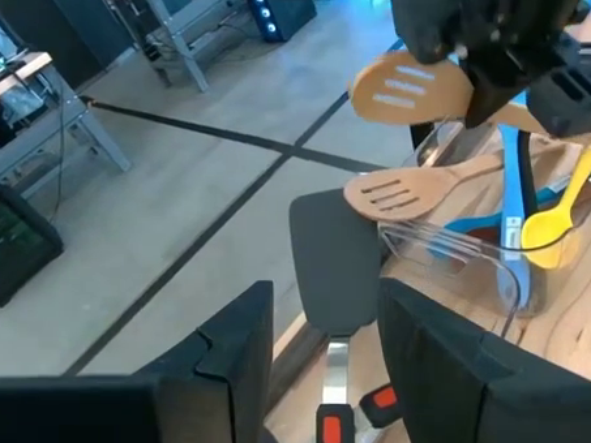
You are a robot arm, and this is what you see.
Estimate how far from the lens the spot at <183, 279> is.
188.0 centimeters.
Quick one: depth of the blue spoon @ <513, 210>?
37.9 centimeters.
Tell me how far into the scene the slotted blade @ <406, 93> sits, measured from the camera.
29.2 centimeters.
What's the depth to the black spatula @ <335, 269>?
35.1 centimeters.
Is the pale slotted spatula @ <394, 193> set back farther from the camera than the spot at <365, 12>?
Nope.
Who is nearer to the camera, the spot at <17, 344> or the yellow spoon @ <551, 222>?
The yellow spoon @ <551, 222>.
